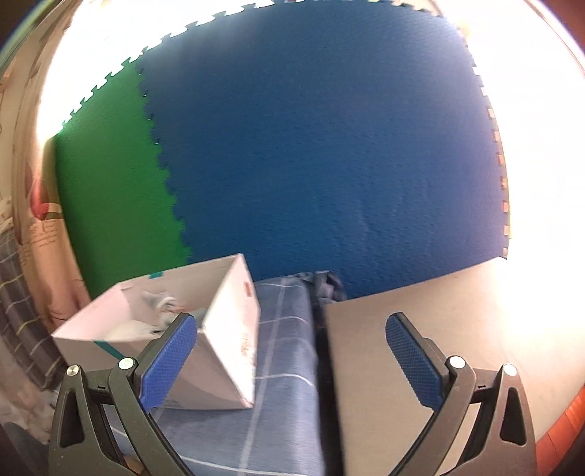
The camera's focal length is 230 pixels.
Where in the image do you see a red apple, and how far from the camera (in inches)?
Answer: not in the image
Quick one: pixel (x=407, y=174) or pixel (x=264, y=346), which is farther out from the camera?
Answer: pixel (x=407, y=174)
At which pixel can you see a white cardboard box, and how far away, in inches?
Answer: (x=227, y=330), 8.6 inches
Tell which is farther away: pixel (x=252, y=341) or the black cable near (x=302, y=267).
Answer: no black cable visible
